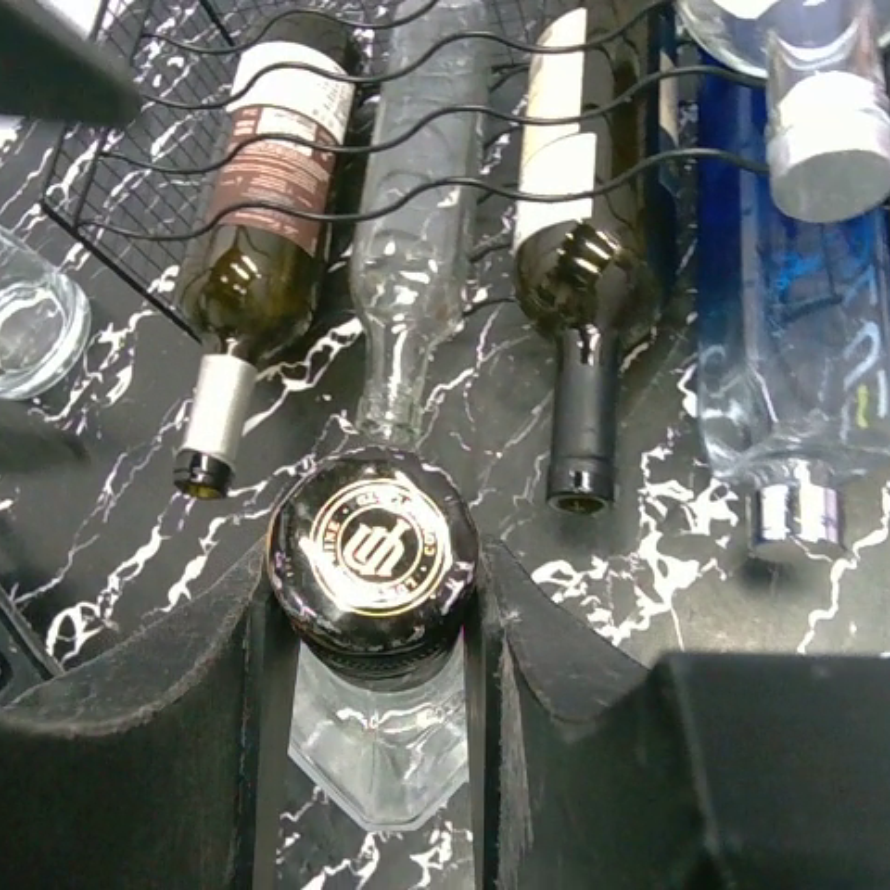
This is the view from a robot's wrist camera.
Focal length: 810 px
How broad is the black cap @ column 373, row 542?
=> Approximately 29mm
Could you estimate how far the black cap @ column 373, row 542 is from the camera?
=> Approximately 107mm
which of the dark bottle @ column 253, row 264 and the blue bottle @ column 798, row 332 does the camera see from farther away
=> The dark bottle
